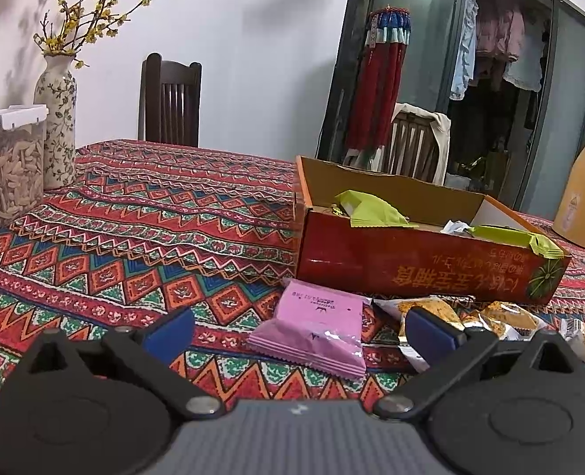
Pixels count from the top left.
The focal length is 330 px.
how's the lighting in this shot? it's bright and fairly even, so the things on the table are easy to see.
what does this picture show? it shows a gripper over a patterned tablecloth with an open box and some small wrapped packets on it.
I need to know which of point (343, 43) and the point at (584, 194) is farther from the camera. point (343, 43)
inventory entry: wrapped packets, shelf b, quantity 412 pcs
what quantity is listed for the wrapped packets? 412 pcs
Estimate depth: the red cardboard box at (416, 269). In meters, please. roughly 0.28 meters
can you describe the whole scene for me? a table covered in a dark red and blue patterned cloth holds an open reddish-brown box, a pinkish-purple square packet and a few smaller yellow and brown wrapped items. a pale vase with yellow blossoms stands on the left, and there are chairs and hanging clothes in the background. black gripper fingers with blue pads reach in from the bottom.
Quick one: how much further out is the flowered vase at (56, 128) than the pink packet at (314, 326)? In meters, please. roughly 0.14 meters
